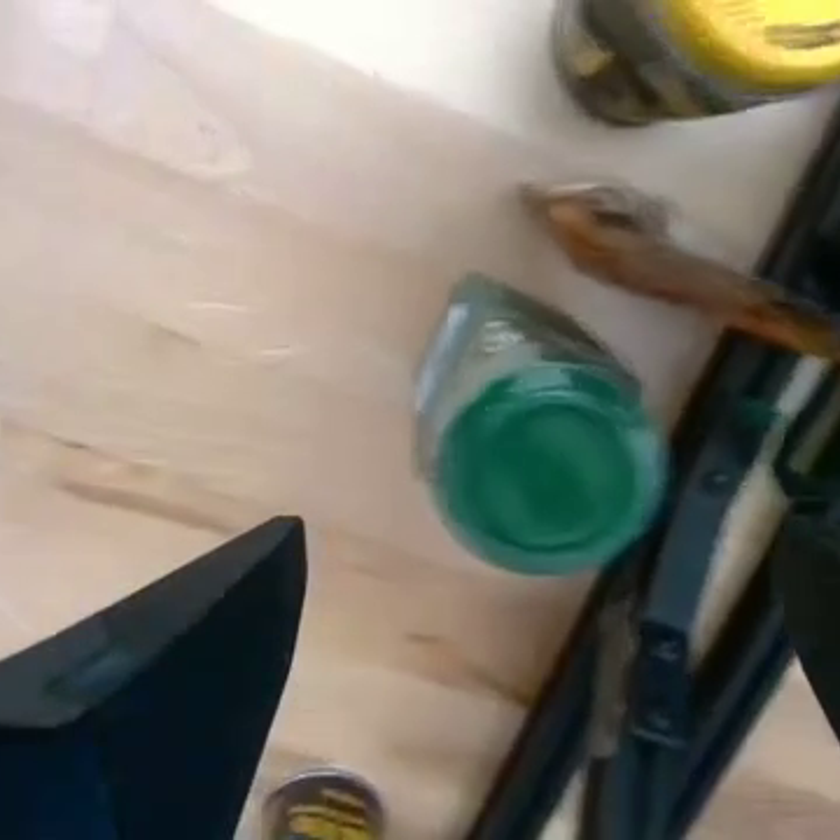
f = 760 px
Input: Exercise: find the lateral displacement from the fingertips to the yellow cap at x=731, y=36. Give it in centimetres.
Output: 3.0 centimetres to the right
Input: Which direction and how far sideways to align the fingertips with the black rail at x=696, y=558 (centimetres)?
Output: 5.6 centimetres to the right
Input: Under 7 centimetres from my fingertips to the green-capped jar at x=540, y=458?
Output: yes
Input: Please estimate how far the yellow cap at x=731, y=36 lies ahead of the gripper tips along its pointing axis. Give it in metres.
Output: 0.044 metres
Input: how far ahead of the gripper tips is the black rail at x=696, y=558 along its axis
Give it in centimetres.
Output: 11.1 centimetres
